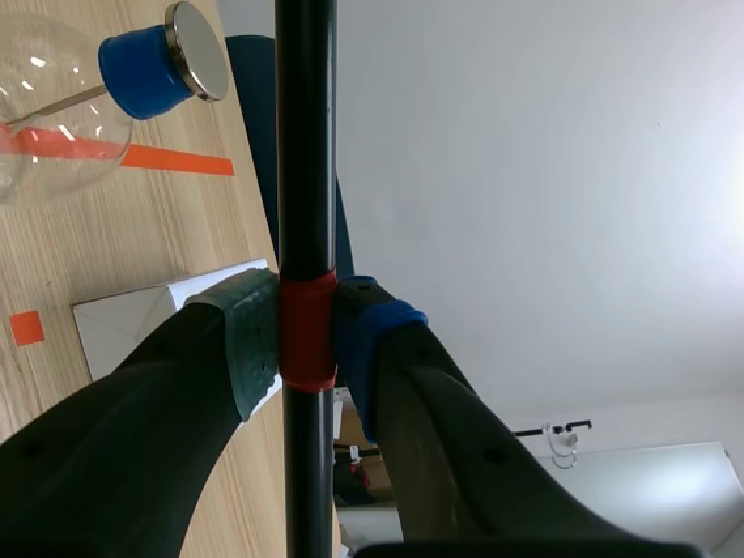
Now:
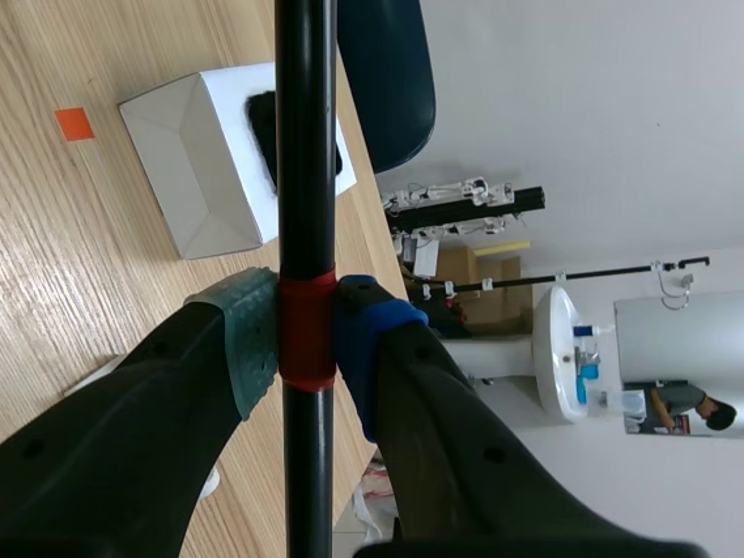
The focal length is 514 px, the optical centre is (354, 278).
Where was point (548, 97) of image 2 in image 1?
[442, 273]
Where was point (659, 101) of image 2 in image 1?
[534, 281]
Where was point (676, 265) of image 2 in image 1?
[564, 428]
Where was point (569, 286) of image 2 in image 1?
hidden
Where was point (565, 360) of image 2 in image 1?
hidden
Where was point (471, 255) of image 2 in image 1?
hidden
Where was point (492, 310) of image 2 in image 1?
hidden
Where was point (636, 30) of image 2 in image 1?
[510, 224]
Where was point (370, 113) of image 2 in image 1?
hidden
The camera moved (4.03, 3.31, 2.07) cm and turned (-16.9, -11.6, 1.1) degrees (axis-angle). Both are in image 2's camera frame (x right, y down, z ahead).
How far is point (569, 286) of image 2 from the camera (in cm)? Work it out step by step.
Same point in image 1: hidden, so can't triangulate
Depth by eye ≈ 236.4 cm
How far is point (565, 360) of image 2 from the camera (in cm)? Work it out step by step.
Same point in image 1: hidden, so can't triangulate
Depth by eye ≈ 219.8 cm
